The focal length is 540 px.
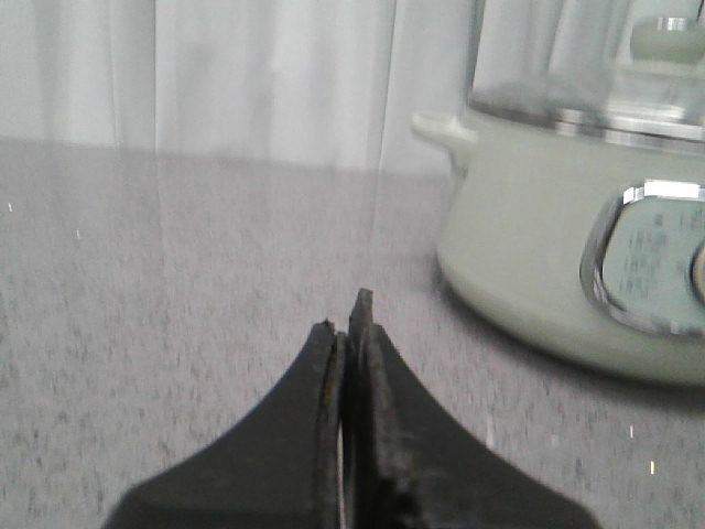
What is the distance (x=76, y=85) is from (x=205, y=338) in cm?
58.4

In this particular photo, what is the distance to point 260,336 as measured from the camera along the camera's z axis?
12.66 inches

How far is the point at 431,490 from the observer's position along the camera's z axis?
0.059m

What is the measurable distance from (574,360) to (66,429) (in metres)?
0.266

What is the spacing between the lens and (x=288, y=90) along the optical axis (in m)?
0.756

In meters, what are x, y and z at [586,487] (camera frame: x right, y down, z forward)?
(0.098, 0.104, 0.228)

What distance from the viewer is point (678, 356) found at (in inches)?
11.08

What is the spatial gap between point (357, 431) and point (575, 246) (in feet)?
0.733

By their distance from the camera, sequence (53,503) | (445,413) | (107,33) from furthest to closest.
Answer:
(107,33) > (53,503) > (445,413)

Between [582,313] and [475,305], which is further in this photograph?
[475,305]

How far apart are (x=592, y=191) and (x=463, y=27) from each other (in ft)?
1.700

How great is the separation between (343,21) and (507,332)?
0.524 m

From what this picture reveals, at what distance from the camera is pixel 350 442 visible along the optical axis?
4.12 inches

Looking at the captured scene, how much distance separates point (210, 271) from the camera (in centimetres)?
40.4

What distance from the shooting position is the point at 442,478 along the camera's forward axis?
63 mm

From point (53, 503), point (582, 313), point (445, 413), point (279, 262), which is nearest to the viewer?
point (445, 413)

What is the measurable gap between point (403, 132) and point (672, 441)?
574mm

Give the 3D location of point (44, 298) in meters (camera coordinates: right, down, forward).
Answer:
(-0.197, 0.037, 0.347)

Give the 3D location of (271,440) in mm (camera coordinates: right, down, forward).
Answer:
(-11, 26, 71)

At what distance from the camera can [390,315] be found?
14.22 inches

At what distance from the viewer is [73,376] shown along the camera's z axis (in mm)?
271

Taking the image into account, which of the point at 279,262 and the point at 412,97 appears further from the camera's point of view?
the point at 412,97

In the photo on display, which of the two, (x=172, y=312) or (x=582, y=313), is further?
(x=172, y=312)
